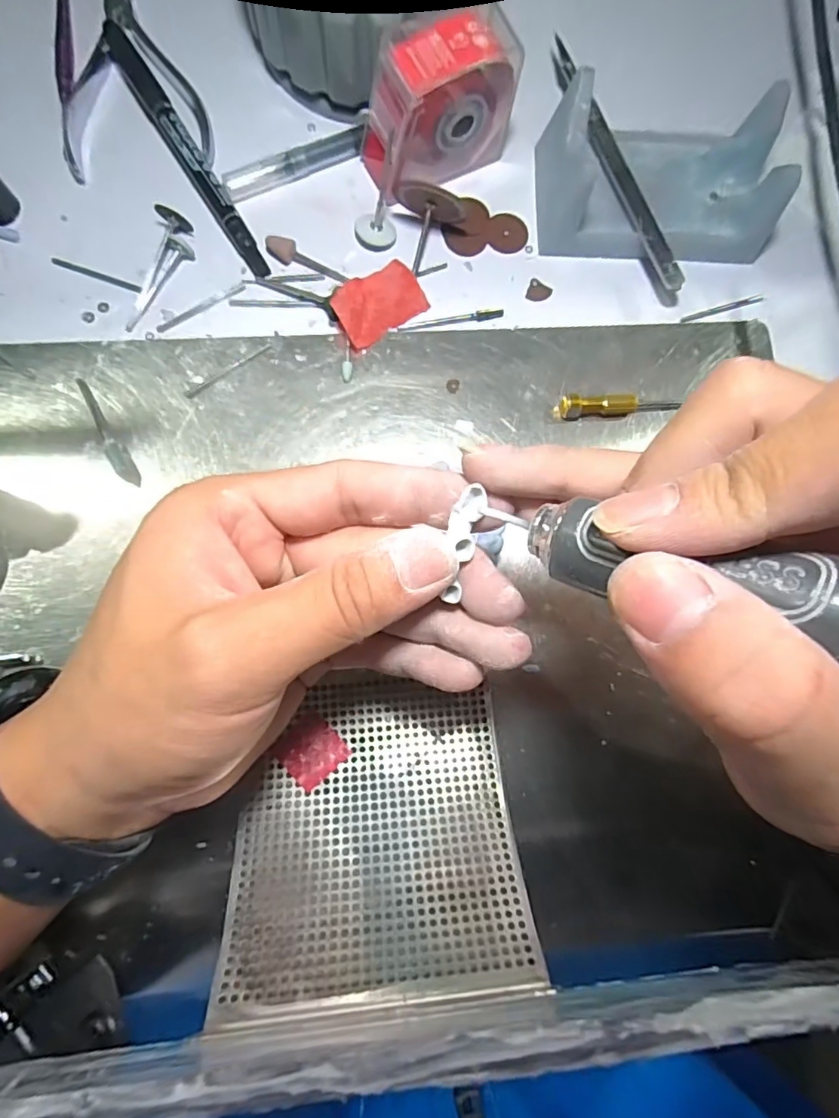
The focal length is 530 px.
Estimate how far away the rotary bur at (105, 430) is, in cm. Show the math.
Opposite edges: (77, 379), (140, 487)
Actual size across the line of sight ≈ 5.3 cm
Size in pixels = √((140 - 77)² + (487 - 379)²) = 125 px
Distance = focal length · actual size / size in pixels = 530 · 5.3 / 125 = 22.5 cm
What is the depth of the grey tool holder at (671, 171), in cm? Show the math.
Opposite edges: (535, 167), (801, 169)
Actual size across the line of sight ≈ 12.2 cm
Size in pixels = √((801 - 535)² + (169 - 167)²) = 266 px
Distance = focal length · actual size / size in pixels = 530 · 12.2 / 266 = 24.3 cm
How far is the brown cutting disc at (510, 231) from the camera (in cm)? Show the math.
Opposite edges: (486, 234), (528, 234)
Actual size across the line of sight ≈ 2.0 cm
Size in pixels = 528 - 486 = 42 px
Distance = focal length · actual size / size in pixels = 530 · 2.0 / 42 = 25.2 cm
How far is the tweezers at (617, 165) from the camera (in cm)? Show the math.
Opposite edges: (554, 46), (678, 293)
Actual size across the line of sight ≈ 13.2 cm
Size in pixels = √((678 - 554)² + (293 - 46)²) = 276 px
Distance = focal length · actual size / size in pixels = 530 · 13.2 / 276 = 25.3 cm
